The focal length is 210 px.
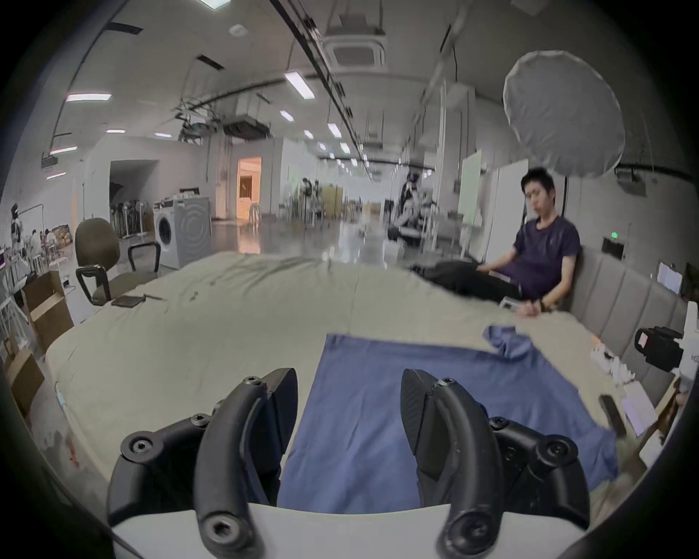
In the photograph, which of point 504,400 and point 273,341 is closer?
point 504,400

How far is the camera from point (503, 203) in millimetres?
2622

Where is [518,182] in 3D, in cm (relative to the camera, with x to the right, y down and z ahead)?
(244.6, -142.8, 213.9)

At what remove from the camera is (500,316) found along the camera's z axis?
30.20 inches

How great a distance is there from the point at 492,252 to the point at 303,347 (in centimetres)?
356.2

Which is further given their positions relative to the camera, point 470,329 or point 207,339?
point 470,329

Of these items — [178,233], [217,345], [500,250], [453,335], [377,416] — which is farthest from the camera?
[500,250]

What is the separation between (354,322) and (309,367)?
24.9 cm

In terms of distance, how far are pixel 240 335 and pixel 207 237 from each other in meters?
2.47

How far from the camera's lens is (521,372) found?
0.42 metres

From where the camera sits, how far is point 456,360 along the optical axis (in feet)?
1.61

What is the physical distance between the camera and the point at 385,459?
0.24m

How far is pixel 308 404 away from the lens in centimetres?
33.1

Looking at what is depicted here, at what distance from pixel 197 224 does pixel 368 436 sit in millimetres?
2779

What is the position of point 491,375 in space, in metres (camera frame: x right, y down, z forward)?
(0.370, 0.250, 0.424)

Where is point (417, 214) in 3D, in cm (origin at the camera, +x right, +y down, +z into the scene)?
(149.1, -145.5, 430.0)

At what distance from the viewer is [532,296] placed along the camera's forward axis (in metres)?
0.76

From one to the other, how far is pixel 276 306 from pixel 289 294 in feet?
0.37

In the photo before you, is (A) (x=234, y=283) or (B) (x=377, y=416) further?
(A) (x=234, y=283)

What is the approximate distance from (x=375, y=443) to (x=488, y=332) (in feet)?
1.95

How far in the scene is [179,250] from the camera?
6.188 ft

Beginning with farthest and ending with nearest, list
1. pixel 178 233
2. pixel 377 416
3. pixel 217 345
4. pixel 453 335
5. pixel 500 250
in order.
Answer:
1. pixel 500 250
2. pixel 178 233
3. pixel 453 335
4. pixel 217 345
5. pixel 377 416

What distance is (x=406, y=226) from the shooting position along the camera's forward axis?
14.427 feet
